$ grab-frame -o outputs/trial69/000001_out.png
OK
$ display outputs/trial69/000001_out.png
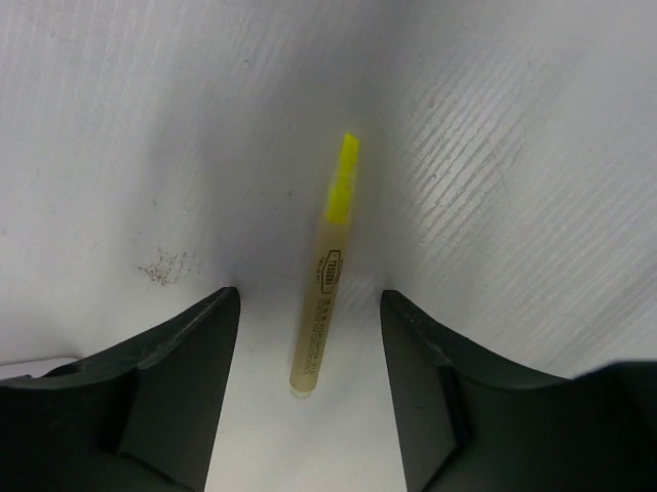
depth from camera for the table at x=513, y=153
12.1 cm
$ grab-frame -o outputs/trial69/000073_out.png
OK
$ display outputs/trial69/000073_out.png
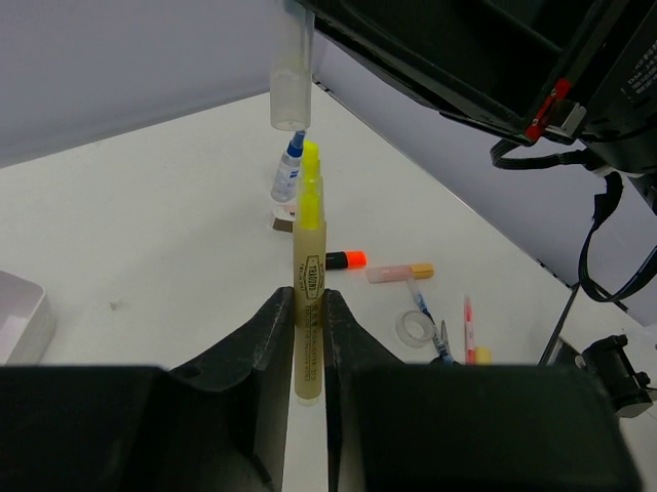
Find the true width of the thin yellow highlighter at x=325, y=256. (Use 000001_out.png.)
1.1 cm
